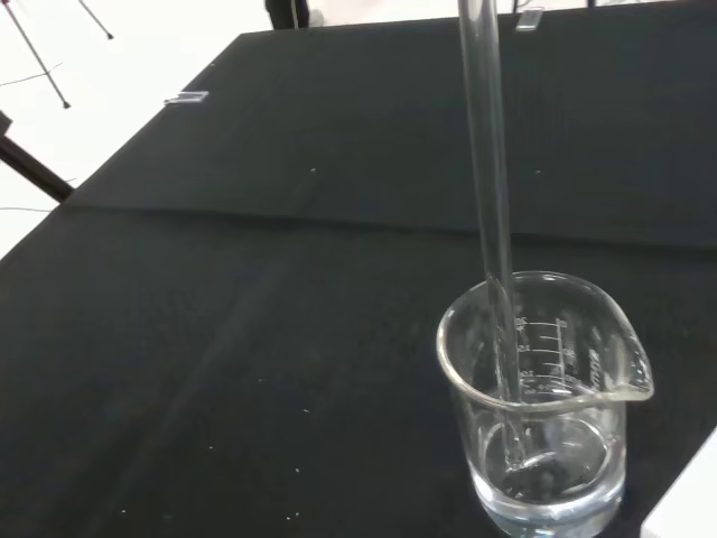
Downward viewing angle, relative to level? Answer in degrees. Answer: 40
